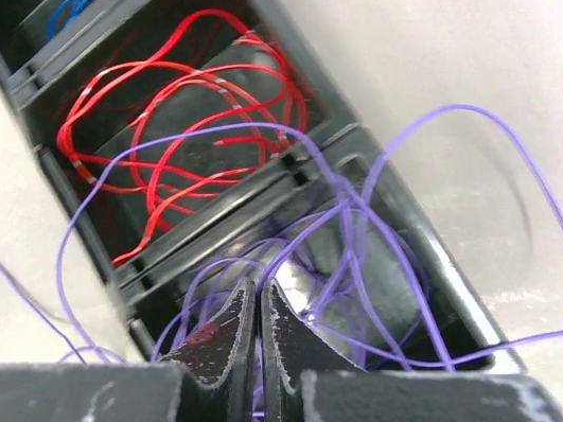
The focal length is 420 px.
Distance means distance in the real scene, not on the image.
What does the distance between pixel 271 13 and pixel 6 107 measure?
0.244 metres

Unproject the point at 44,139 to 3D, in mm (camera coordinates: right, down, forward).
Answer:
(-143, -43, 247)

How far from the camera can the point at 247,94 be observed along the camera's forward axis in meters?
0.269

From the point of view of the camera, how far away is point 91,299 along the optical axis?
294 mm

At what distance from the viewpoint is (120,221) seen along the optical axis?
276 millimetres

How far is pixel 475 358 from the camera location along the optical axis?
0.551 ft

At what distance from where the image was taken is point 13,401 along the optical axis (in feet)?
0.102

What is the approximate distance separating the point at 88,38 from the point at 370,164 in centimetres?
15.3

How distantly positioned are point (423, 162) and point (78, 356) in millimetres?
272

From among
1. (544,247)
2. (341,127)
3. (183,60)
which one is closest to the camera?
(341,127)

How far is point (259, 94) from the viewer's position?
272 mm

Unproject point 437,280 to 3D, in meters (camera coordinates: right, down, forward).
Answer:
(0.065, 0.029, 0.173)

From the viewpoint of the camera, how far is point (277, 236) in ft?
0.795

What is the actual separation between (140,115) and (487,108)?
221mm

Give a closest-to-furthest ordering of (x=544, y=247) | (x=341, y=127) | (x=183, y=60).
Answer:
(x=341, y=127)
(x=544, y=247)
(x=183, y=60)

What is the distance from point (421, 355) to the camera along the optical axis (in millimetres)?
230

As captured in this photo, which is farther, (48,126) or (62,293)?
(62,293)

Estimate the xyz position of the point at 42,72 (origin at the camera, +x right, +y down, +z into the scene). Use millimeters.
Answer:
(-125, -72, 215)

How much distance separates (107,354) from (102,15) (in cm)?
22.0

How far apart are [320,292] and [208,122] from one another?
0.133 meters

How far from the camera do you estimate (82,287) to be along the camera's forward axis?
296 millimetres

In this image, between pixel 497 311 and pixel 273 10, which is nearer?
pixel 273 10

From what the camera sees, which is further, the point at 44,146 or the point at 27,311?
the point at 27,311
